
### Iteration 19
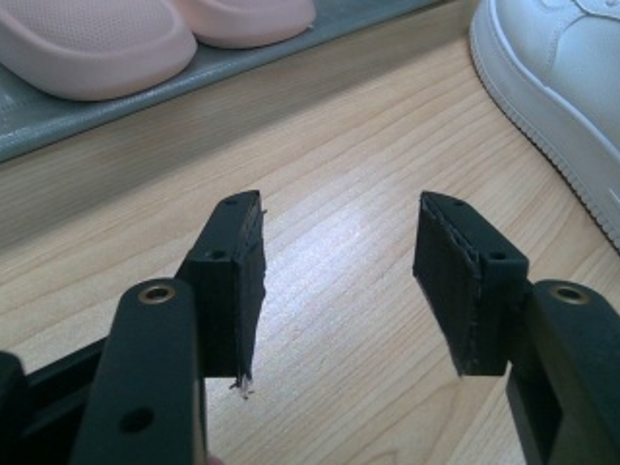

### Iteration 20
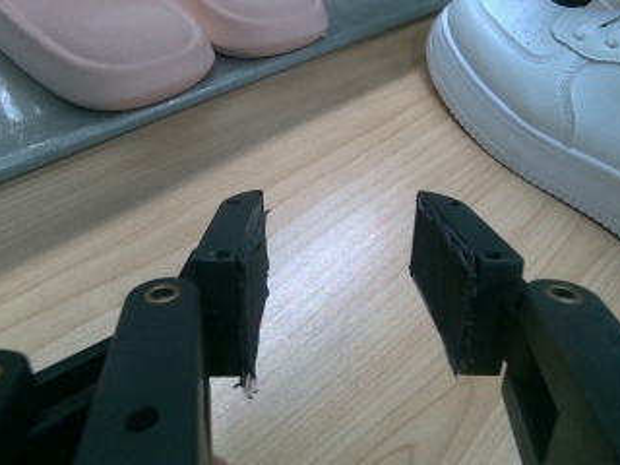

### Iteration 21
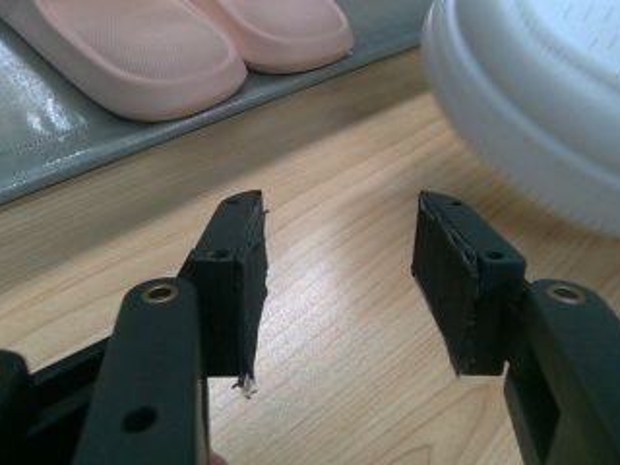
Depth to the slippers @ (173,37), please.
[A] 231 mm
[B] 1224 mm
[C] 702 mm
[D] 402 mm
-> A
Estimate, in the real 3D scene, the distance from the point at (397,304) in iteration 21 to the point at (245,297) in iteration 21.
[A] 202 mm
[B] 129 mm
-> B
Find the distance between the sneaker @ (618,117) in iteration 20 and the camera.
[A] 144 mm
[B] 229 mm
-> B
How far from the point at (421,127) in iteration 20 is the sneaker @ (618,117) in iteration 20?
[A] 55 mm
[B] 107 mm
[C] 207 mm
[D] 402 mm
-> B
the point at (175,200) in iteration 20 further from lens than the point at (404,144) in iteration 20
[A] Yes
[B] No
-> B
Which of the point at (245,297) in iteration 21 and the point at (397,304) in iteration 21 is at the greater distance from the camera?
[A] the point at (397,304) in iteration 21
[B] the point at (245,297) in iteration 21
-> A
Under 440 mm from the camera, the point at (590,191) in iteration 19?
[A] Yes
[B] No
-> A
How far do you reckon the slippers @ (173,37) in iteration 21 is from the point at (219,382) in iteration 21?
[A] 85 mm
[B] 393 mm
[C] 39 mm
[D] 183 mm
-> D
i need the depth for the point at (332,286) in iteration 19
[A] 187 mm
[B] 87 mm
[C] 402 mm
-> A
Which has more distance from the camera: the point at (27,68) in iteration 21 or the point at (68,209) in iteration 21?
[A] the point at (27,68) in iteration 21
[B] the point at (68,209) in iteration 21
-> A
